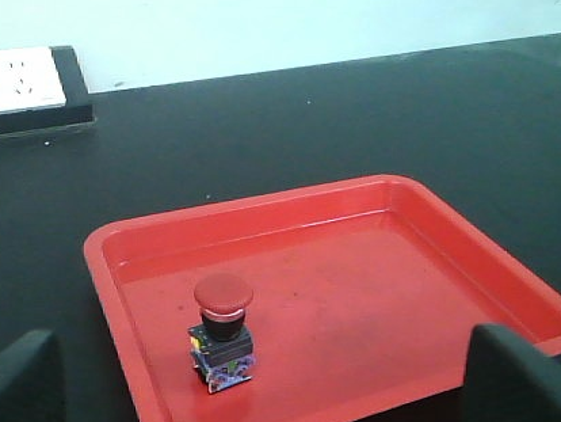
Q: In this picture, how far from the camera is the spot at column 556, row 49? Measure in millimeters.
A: Around 1171 mm.
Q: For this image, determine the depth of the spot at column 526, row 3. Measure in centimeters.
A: 119 cm from the camera.
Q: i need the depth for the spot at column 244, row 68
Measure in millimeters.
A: About 982 mm from the camera.
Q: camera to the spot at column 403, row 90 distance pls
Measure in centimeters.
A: I'd say 96 cm.
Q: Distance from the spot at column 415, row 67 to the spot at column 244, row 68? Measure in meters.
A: 0.27 m or so.
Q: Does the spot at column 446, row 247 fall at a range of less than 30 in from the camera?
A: yes
